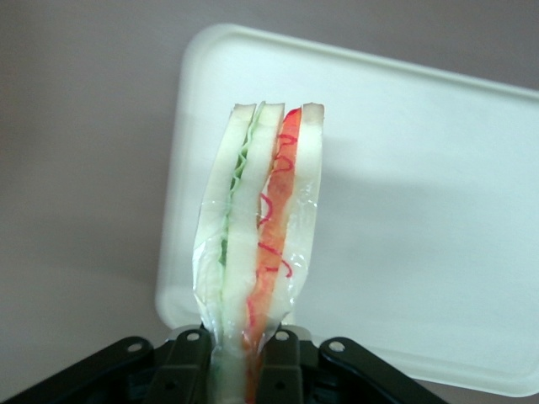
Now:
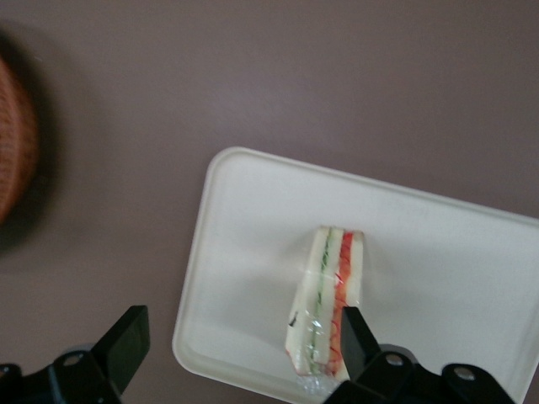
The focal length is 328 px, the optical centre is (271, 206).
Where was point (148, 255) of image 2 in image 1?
[112, 193]
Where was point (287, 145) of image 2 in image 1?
[297, 22]
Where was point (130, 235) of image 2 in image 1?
[84, 167]
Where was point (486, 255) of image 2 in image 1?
out of view
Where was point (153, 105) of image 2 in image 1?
out of view
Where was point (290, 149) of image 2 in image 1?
[301, 28]
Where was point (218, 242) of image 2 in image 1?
[207, 169]
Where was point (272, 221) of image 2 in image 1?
hidden
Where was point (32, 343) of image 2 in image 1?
out of view
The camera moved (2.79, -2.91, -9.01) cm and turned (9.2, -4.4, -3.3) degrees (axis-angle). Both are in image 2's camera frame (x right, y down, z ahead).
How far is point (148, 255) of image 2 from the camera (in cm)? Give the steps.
Match in image 1: (112, 193)
Lens distortion: small
With the camera's turn undone = (112, 193) rotated by (-9.2, 4.4, 3.3) degrees = (141, 237)
Disparity in y = 237 - 255 = -18 px
Pixels from centre = 237 - 206 = 31 px
Depth = (focal length * move down - pixels from centre * move ahead) / disparity = (328 * (-2.91) - 31 * (-9.01)) / (-18) = (-954.48 - (-279.31)) / (-18) = -675.17 / (-18) = 37.5 cm
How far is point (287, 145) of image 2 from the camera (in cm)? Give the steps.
Match in image 1: (297, 22)
Lens distortion: small
With the camera's turn undone = (297, 22) rotated by (-9.2, 4.4, 3.3) degrees = (328, 87)
Disparity in y = 87 - 145 = -58 px
Pixels from centre = 87 - 206 = -119 px
Depth = (focal length * move down - pixels from centre * move ahead) / disparity = (328 * (-2.91) - (-119) * (-9.01)) / (-58) = (-954.48 - 1072.19) / (-58) = -2026.67 / (-58) = 34.9 cm
